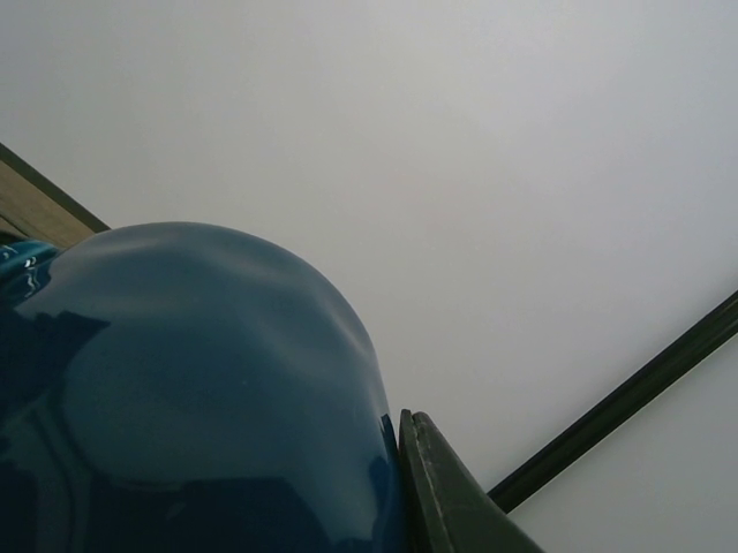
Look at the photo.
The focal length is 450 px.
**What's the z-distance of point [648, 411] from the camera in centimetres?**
63.0

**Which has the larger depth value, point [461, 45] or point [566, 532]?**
point [566, 532]

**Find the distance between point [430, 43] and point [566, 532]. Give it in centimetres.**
64.7

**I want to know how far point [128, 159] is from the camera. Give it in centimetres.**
52.1

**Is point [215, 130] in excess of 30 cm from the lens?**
yes

